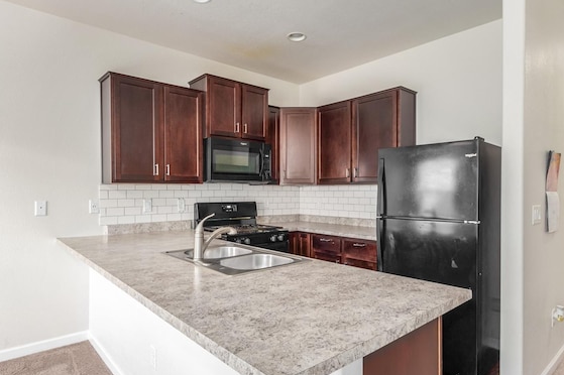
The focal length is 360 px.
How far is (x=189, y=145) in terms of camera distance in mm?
3387

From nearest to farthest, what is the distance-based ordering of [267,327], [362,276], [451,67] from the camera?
[267,327] < [362,276] < [451,67]

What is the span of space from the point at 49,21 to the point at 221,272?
2717 mm

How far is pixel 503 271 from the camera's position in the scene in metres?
2.13

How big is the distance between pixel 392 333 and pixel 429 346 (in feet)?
1.53

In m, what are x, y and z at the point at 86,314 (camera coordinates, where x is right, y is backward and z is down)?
(-1.70, -3.13, 1.10)

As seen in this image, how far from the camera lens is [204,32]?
10.7 ft

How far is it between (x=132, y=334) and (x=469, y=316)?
2033mm

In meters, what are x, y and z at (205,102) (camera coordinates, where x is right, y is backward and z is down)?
(-0.73, -3.46, -0.81)

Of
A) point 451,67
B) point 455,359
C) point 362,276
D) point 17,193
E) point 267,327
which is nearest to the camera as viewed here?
point 267,327

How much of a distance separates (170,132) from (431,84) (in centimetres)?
250

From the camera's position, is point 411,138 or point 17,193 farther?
point 411,138

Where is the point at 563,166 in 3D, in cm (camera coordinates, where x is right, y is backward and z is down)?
(213, -273, -16)

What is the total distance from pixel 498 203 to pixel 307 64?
8.31 feet

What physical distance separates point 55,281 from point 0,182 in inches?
35.1

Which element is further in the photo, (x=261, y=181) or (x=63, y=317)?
(x=261, y=181)

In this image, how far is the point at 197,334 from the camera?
3.23 feet

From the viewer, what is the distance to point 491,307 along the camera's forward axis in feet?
7.52

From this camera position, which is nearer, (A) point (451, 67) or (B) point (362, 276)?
(B) point (362, 276)

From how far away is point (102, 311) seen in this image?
9.02 ft

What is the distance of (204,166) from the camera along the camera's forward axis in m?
3.49

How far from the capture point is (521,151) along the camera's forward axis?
2.06 meters

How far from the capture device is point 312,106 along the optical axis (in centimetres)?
464
